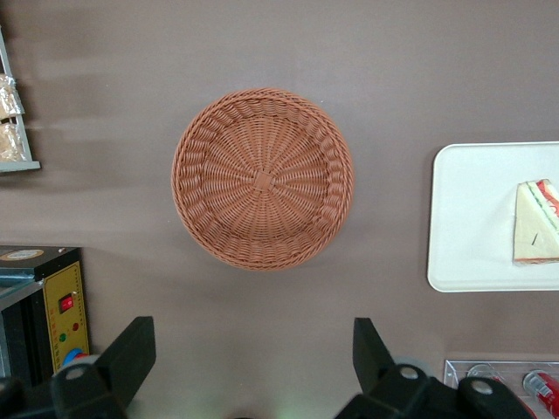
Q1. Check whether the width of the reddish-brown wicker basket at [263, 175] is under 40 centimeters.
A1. Yes.

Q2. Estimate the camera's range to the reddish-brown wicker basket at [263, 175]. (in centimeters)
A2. Roughly 57.8 centimeters.

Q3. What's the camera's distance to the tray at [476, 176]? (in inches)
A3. Roughly 22.9 inches.

